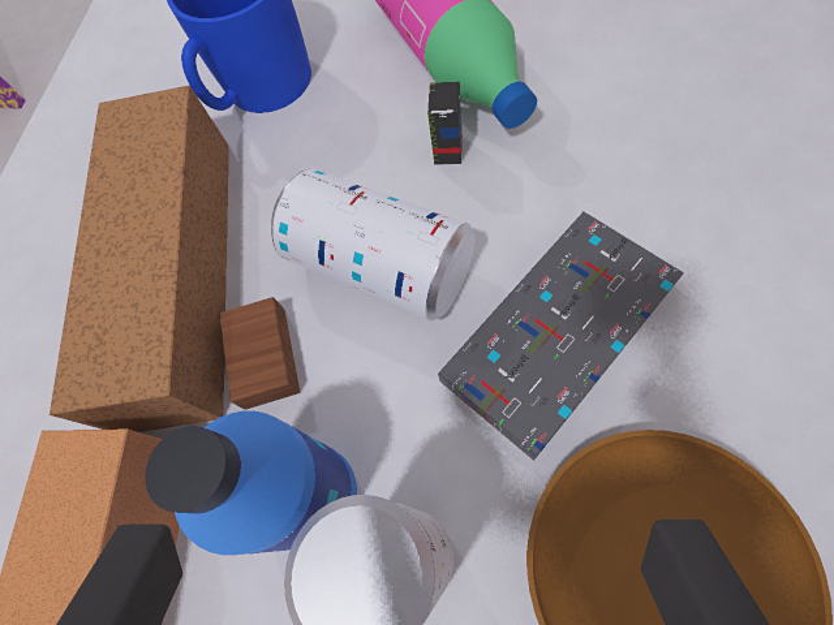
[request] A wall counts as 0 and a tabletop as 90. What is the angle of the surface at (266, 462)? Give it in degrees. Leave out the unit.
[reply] 31
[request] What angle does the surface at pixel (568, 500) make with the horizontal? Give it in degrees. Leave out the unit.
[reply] 34
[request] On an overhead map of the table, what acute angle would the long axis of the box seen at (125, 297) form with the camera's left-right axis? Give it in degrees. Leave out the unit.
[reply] 82
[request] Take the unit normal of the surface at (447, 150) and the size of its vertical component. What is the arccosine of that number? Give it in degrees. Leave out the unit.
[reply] 90
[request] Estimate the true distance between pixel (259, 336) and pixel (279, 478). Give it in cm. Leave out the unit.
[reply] 14.3
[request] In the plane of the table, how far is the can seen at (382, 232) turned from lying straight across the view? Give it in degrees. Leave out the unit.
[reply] 27
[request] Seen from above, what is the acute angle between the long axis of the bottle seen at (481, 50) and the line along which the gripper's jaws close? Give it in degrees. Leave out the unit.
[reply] 64
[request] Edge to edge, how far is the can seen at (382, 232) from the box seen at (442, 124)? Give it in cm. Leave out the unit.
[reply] 6.3
